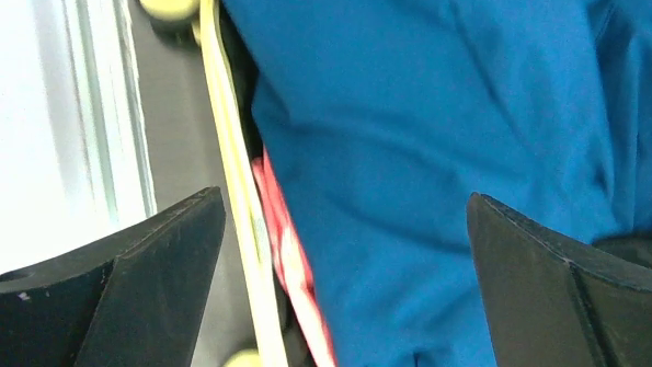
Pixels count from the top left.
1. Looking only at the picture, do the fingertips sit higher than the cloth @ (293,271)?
Yes.
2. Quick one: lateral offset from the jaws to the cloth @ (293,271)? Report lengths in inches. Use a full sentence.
The horizontal offset in the image from the tool tip to the cloth @ (293,271) is 1.4in left.
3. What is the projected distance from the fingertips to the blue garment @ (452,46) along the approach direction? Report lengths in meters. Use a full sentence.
The axial distance from the jaws to the blue garment @ (452,46) is 0.156m.
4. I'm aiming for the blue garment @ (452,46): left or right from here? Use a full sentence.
Relative to the gripper, the blue garment @ (452,46) is on the right.
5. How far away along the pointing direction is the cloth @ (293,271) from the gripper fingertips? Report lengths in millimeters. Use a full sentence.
In the pointing direction, the distance still to close between the jaws and the cloth @ (293,271) is 32mm.
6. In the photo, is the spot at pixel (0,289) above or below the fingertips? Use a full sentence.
In the photo, the spot at pixel (0,289) is below the fingertips.
